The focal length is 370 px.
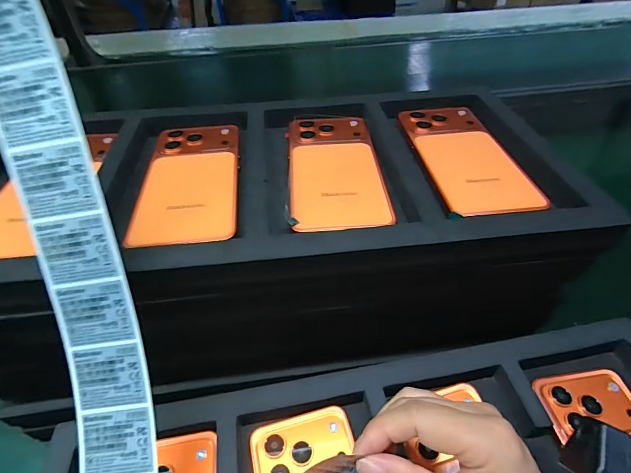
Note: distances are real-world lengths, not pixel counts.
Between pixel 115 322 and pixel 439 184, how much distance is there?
24.2 cm

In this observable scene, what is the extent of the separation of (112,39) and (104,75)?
2.246 ft

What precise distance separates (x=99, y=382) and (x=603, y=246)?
33.5 cm

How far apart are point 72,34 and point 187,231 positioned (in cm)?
111.2

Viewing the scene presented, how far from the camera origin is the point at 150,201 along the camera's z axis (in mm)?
279

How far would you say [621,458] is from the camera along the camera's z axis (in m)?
0.169

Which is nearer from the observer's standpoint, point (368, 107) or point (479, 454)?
point (479, 454)

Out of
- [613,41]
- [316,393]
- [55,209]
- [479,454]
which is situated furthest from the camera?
[613,41]

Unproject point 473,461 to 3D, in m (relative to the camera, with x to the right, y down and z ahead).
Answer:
(0.073, 0.104, 0.170)

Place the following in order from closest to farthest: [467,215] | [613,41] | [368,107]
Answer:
1. [467,215]
2. [368,107]
3. [613,41]

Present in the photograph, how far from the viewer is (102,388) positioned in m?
0.209

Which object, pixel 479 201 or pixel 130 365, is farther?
pixel 479 201

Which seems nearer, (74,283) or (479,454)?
(479,454)

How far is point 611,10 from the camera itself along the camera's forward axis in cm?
128.0

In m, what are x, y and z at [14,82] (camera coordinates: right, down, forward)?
(-0.146, -0.075, 0.178)

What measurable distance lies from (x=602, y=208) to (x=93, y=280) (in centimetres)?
31.9

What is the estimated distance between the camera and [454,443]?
17.3 centimetres

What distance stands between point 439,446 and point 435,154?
22.9 cm

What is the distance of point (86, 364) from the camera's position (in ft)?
0.686

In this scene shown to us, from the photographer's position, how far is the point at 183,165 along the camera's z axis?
31.4 centimetres

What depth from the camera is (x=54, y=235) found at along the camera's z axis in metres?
0.196

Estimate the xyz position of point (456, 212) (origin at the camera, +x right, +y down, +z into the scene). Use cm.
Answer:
(10.2, -1.7, 26.5)

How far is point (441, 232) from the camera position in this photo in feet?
0.772
